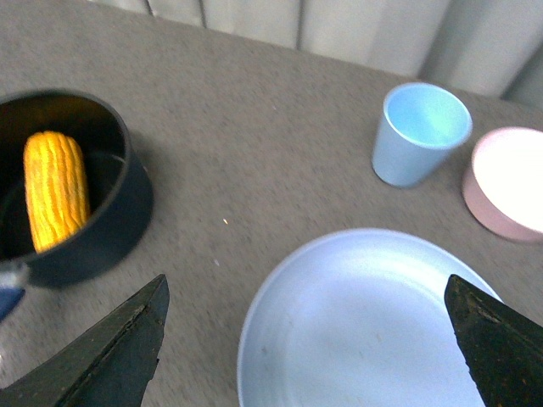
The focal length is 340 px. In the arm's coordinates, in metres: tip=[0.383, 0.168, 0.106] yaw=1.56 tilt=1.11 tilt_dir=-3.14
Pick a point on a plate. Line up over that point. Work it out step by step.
Plate: pixel (348, 326)
Going straight down, the gripper lands at: (284, 373)
Gap right in the picture ≈ 0.053 m
Gap up in the picture ≈ 0.036 m
Picture right, in the arm's axes = (cos(yaw), sin(yaw)) = (cos(1.56), sin(1.56)) = (0.011, 1.000)
Picture up, in the arm's axes = (-sin(yaw), cos(yaw)) = (-1.000, 0.011)
Move = gap right × picture right + gap up × picture up = 0.053 × (0.011, 1.000) + 0.036 × (-1.000, 0.011) = (-0.035, 0.053) m
New position = tip + move = (0.383, 0.168) + (-0.035, 0.053) = (0.348, 0.221) m
Length of the move = √((-0.035)² + 0.053²) = 0.064 m
Lined up before the move (within 0.02 m)? 0.064 ≥ 0.02, so no
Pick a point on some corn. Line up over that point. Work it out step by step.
Corn: pixel (55, 178)
Going straight down, the gripper lands at: (284, 373)
Gap right in the picture ≈ -0.210 m
Gap up in the picture ≈ 0.151 m
Picture right, in the arm's axes = (cos(yaw), sin(yaw)) = (cos(1.56), sin(1.56)) = (0.011, 1.000)
Picture up, in the arm's axes = (-sin(yaw), cos(yaw)) = (-1.000, 0.011)
Move = gap right × picture right + gap up × picture up = -0.210 × (0.011, 1.000) + 0.151 × (-1.000, 0.011) = (-0.153, -0.208) m
New position = tip + move = (0.383, 0.168) + (-0.153, -0.208) = (0.230, -0.040) m
Length of the move = √((-0.153)² + (-0.208)²) = 0.258 m
Lined up before the move (within 0.02 m)? 0.258 ≥ 0.02, so no
